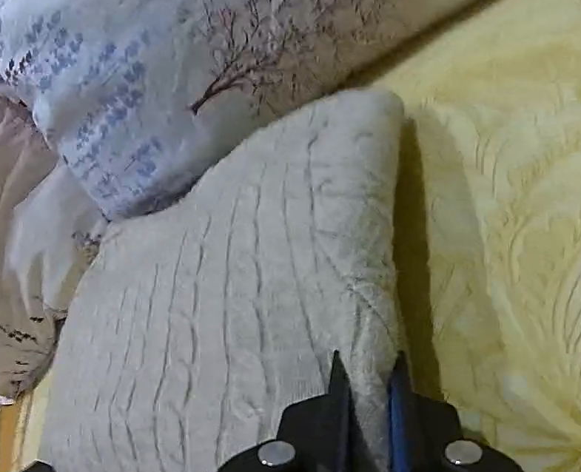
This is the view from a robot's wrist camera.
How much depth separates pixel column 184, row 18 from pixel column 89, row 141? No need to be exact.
7 centimetres.
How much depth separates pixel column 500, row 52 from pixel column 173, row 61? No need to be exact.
6 centimetres.
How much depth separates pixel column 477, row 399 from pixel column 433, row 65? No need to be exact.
9 centimetres.
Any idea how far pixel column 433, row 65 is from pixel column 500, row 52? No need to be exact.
4 centimetres.
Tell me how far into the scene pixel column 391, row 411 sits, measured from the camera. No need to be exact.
9 centimetres.
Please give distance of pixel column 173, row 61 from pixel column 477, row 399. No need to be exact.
22 centimetres.
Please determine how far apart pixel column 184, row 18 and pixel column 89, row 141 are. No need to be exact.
12 centimetres.
